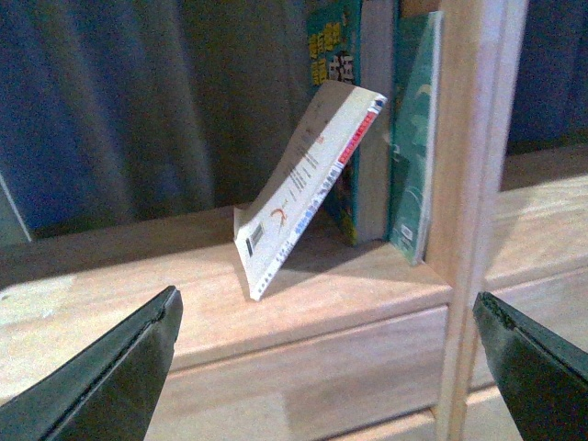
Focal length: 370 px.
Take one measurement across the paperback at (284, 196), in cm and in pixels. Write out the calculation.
True size ≈ 20.4 cm
Endpoints: (242, 262), (356, 86)
Size in pixels = sqrt((356 - 242)^2 + (262 - 86)^2) = 210 px
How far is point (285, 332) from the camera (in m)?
0.300
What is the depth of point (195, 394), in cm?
29.7
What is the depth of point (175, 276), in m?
0.395
